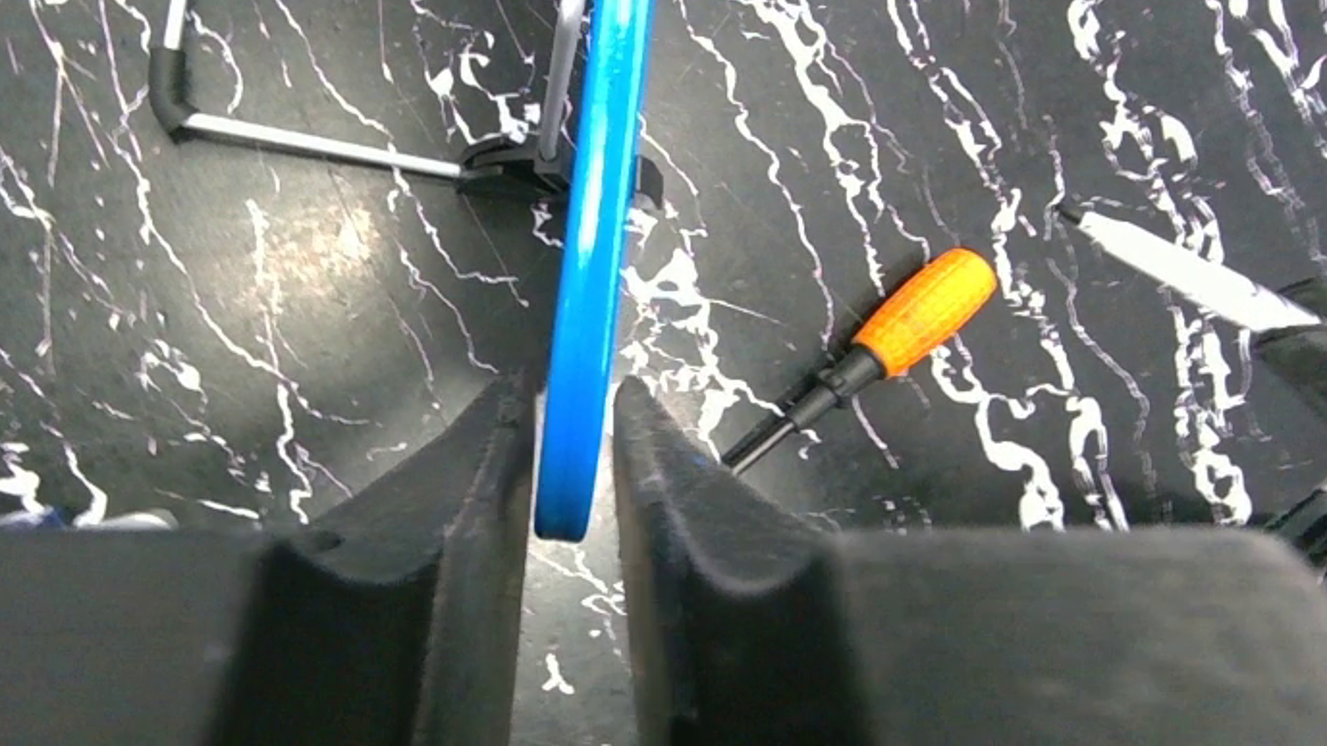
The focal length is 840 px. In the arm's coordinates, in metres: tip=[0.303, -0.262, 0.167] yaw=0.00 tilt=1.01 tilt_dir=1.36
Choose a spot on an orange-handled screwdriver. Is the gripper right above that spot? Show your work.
Orange-handled screwdriver: at (924, 313)
Spot straight below the gripper: (441, 381)
Gap right in the picture ~ 0.183 m
Gap up in the picture ~ 0.026 m
Picture right, in the arm's axes = (cos(yaw), sin(yaw)) = (cos(0.00), sin(0.00)) = (1.000, 0.000)
Picture up, in the arm's axes = (-sin(yaw), cos(yaw)) = (0.000, 1.000)
Move = gap right * picture right + gap up * picture up = 0.183 * (1.000, 0.000) + 0.026 * (0.000, 1.000) = (0.183, 0.026) m
New position = tip + move = (0.303, -0.262) + (0.183, 0.026) = (0.486, -0.236) m
Length of the move = sqrt(0.183**2 + 0.026**2) = 0.185 m
Lined up (within 0.02 m)? 0.185 >= 0.02, so no
